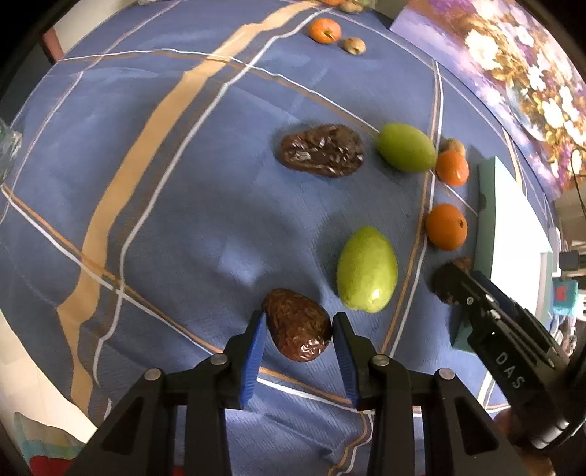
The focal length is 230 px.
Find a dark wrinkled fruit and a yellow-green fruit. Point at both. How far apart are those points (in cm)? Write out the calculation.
Dark wrinkled fruit: pixel (300, 326), depth ≈ 10.7 cm
Yellow-green fruit: pixel (367, 263), depth ≈ 11.7 cm
Difference in the image plane ≈ 4.8 cm
Depth difference = 11.7 − 10.7 = 1.0 cm
Distance = √(difference in the image plane² + depth difference²) = √(4.8² + 1.0²) = 4.9 cm
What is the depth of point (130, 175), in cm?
11.9
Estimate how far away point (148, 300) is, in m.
0.117
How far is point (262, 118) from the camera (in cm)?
14.2
